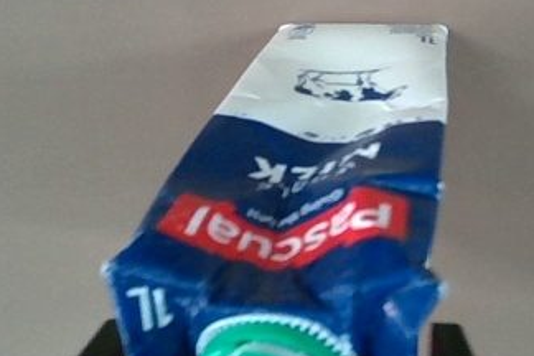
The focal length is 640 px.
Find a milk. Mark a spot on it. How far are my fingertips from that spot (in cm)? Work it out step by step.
Where the fingertips would meet: at (288, 350), depth ≈ 16.4 cm
Milk: at (312, 216), depth ≈ 13.9 cm
Forward = object depth − fingertip depth = 13.9 − 16.4 = -2.5 cm
Right of the fingertips ≈ 0.7 cm
Down from the fingertips ≈ -3.8 cm
Straight-line distance = √(forward² + right² + down²) = √((-2.5)² + 0.7² + (-3.8)²) = 4.6 cm
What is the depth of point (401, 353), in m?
0.110
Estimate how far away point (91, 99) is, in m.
0.313
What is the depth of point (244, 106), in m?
0.197
